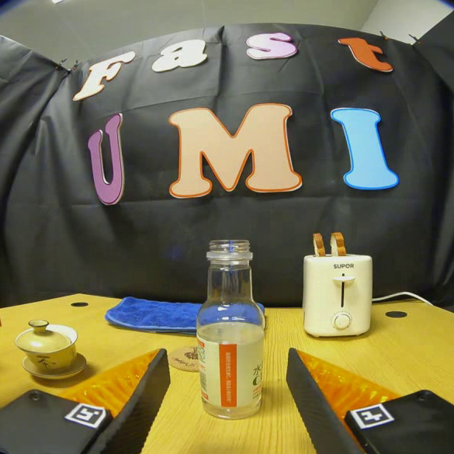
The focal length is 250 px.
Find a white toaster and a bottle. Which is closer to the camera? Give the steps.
White toaster: pixel (337, 283), depth ≈ 37.6 cm
Bottle: pixel (230, 316), depth ≈ 18.9 cm
Depths: 18.9 < 37.6
Closer: bottle
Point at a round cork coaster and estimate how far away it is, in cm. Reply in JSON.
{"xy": [182, 357], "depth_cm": 32.8}
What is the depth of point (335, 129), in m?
0.567
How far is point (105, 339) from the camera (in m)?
0.385
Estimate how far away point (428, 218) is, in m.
0.525
